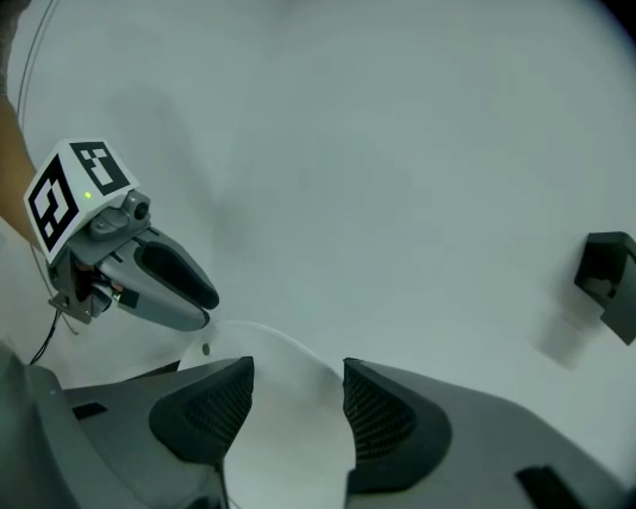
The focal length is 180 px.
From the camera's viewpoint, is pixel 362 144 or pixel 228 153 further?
pixel 228 153

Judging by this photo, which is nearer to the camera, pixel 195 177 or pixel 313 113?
pixel 313 113

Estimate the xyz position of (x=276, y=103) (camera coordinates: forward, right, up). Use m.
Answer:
(0.488, -0.123, 0.499)

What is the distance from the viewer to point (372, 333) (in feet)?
1.266

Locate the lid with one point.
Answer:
(274, 377)

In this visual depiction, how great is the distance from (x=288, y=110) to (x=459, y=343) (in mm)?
733

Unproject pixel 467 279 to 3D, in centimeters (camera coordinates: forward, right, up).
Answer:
(28.4, 27.7, -4.2)

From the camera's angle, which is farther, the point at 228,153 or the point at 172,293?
the point at 228,153

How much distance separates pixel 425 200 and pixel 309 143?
0.320 m

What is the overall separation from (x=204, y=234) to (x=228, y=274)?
0.668 feet

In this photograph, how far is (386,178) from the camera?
13.84 inches

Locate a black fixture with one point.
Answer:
(615, 278)

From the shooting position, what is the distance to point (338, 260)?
422mm

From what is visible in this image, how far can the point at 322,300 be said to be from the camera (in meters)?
0.452

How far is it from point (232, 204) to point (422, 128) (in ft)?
2.064

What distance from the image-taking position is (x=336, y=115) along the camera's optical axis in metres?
0.393

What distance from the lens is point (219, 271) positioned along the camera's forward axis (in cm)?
71.0

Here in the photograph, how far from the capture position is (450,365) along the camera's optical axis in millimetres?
294

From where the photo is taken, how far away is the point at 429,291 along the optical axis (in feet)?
1.057
